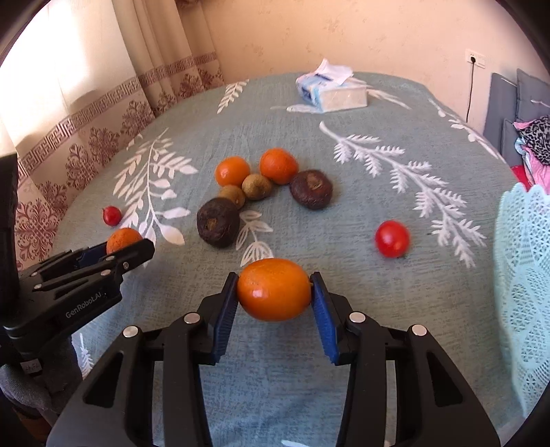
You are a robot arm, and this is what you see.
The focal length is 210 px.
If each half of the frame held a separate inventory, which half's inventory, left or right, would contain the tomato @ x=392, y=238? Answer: right
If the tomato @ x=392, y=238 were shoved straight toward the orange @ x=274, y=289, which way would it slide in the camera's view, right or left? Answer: left
